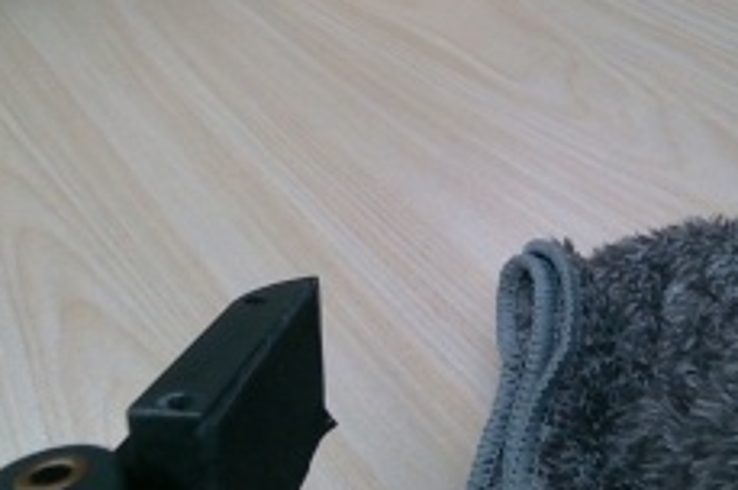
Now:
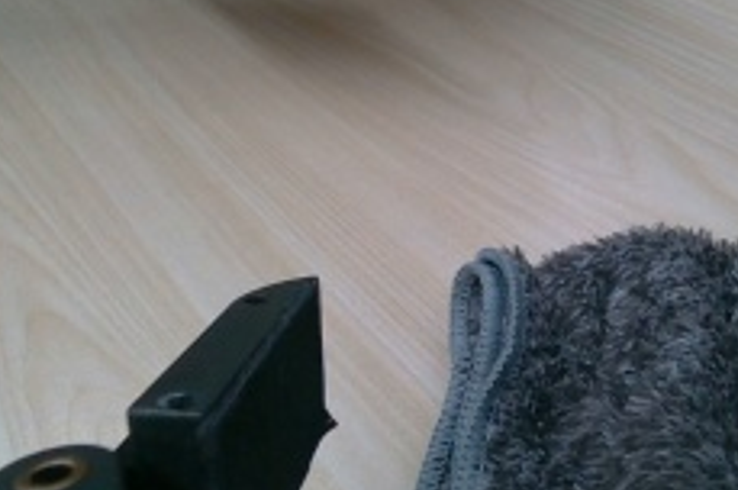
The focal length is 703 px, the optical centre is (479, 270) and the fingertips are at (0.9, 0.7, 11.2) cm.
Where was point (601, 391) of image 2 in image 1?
[659, 391]
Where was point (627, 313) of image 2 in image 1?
[684, 309]
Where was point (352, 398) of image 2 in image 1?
[395, 394]
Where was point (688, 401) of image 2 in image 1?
out of view
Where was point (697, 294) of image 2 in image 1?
out of view
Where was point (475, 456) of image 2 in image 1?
[529, 459]
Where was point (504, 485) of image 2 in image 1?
[559, 489]
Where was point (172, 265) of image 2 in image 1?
[207, 255]
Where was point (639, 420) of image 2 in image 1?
[709, 426]
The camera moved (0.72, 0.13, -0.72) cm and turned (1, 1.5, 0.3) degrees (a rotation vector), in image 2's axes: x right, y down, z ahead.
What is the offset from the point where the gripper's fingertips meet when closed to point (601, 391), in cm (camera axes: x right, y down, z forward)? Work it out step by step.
In image 1: (659, 391)
Lens distortion: small
Corrected for the turn = (659, 391) rotated by (-1, -1.5, -0.3) degrees = (641, 402)
Disparity in x = 641 - 601 = 40 px
Pixels from centre = 641 - 479 = 162 px
Depth = (focal length · move right - pixels from centre · move ahead) / disparity = (703 · 0.72 - 162 · (-0.72)) / 40 = (506.16 - (-116.64)) / 40 = 622.8 / 40 = 15.6 cm
Right of the camera = (x - centre x) · depth / focal length = (601 - 479) · 15.6 / 703 = 2.7 cm
Down from the camera = (y - centre y) · depth / focal length = (391 - 270) · 15.6 / 703 = 2.7 cm
From the fingertips = (right, down, depth) - fingertips = (2.7, 2.7, 15.6) - (0.9, 0.7, 11.2) = (1.8, 2.0, 4.4) cm
Between the fingers? no
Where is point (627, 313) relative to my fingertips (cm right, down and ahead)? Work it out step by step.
In image 1: (684, 309)
Lens distortion: small
Corrected for the turn = (684, 309) rotated by (-1, -1.5, -0.3) degrees = (665, 320)
Disparity in x = 665 - 627 = 38 px
Pixels from centre = 665 - 479 = 186 px
Depth = (focal length · move right - pixels from centre · move ahead) / disparity = (703 · 0.72 - 186 · (-0.72)) / 38 = (506.16 - (-133.92)) / 38 = 640.08 / 38 = 16.8 cm
Right of the camera = (x - centre x) · depth / focal length = (627 - 479) · 16.8 / 703 = 3.5 cm
Down from the camera = (y - centre y) · depth / focal length = (313 - 270) · 16.8 / 703 = 1.0 cm
From the fingertips = (right, down, depth) - fingertips = (3.5, 1.0, 16.8) - (0.9, 0.7, 11.2) = (2.6, 0.3, 5.6) cm
Between the fingers? no
